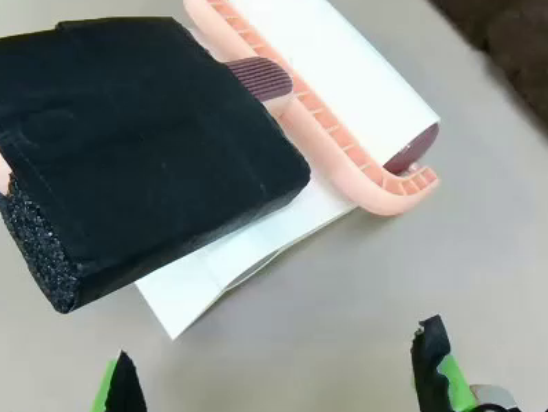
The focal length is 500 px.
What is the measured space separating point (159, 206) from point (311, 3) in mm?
128

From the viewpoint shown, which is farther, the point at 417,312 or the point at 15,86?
the point at 417,312

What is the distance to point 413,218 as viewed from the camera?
23.7cm

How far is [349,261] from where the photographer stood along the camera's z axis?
0.24 m

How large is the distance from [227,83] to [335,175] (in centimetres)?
5.6

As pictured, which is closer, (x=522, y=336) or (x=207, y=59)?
(x=207, y=59)

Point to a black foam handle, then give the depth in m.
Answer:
(130, 150), 0.117 m

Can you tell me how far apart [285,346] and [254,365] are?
1.8cm

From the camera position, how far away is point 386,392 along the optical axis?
0.23 meters

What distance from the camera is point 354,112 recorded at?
189 mm

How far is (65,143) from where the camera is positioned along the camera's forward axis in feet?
0.35

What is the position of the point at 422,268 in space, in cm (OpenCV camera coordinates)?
(7.2, 3.0, 23.4)

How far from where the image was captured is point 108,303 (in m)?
0.25

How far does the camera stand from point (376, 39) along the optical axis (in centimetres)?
25.1

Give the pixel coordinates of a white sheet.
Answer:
(227, 262)

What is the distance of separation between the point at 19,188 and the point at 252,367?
0.17 m

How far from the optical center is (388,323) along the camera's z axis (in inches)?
9.13

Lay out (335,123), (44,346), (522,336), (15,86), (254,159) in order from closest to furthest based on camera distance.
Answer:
(15,86) → (254,159) → (335,123) → (522,336) → (44,346)

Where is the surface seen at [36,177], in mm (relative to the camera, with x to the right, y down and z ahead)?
(-51, -6, 100)
